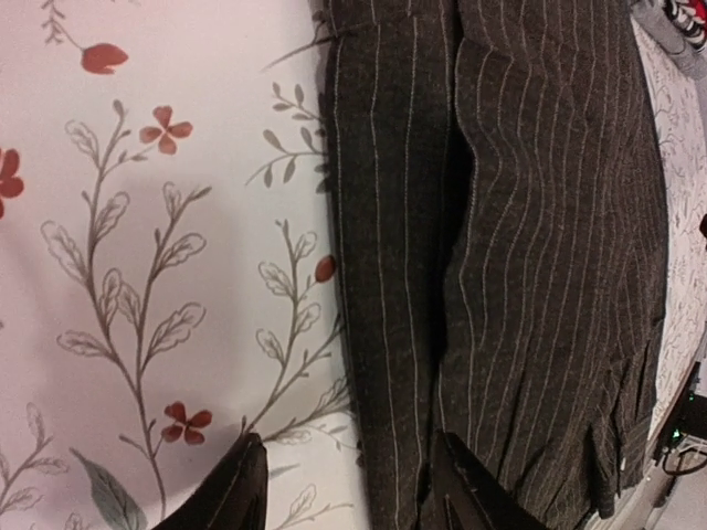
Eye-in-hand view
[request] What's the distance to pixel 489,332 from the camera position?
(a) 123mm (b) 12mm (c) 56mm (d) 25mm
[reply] a
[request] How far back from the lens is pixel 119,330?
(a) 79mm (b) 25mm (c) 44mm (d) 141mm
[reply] a
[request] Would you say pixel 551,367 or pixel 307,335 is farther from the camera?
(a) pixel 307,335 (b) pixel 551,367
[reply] b
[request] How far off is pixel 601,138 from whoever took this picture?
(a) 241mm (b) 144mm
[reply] b
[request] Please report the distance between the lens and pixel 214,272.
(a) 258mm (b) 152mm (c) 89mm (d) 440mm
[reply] c
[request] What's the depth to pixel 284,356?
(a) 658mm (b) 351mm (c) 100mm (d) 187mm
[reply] c
